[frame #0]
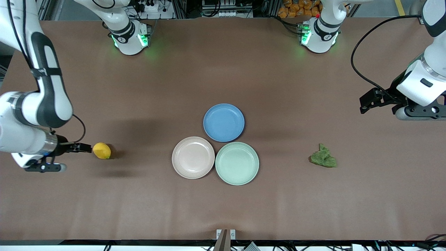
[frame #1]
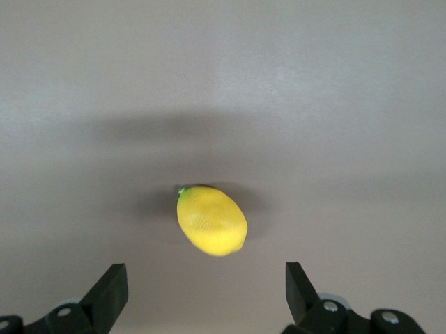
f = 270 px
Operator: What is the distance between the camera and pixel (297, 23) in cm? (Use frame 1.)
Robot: Approx. 26.3 centimeters.
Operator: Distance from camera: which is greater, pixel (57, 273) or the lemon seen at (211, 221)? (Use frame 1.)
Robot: Pixel (57, 273).
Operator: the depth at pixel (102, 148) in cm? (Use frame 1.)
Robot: Approx. 29.2 centimeters.
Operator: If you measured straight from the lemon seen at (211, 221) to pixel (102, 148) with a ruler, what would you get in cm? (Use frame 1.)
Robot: Approx. 14.4 centimeters.
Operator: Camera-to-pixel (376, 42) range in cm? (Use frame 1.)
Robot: Approx. 26.4 centimeters.
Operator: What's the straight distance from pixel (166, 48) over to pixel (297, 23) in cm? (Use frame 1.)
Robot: Approx. 13.2 centimeters.
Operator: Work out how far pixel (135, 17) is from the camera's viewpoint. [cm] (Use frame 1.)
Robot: Approx. 26.6 centimeters.
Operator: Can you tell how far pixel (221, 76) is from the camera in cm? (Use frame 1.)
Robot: Approx. 27.6 centimeters.
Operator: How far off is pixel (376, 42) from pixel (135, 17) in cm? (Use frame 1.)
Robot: Approx. 24.0 centimeters.
